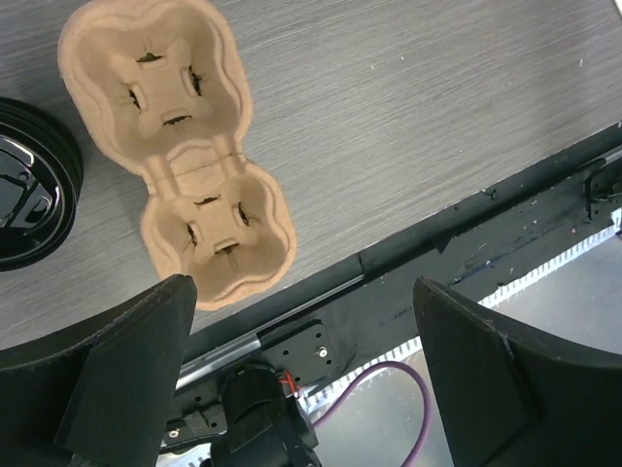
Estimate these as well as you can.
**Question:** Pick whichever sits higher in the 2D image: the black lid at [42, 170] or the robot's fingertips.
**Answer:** the black lid at [42, 170]

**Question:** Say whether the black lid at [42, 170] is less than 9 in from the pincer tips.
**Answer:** yes

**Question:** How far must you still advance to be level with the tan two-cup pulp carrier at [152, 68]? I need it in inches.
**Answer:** 7 in

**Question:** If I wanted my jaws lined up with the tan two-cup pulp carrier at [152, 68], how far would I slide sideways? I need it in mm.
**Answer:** left 108 mm

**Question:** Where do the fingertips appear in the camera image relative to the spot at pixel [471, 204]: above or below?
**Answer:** below

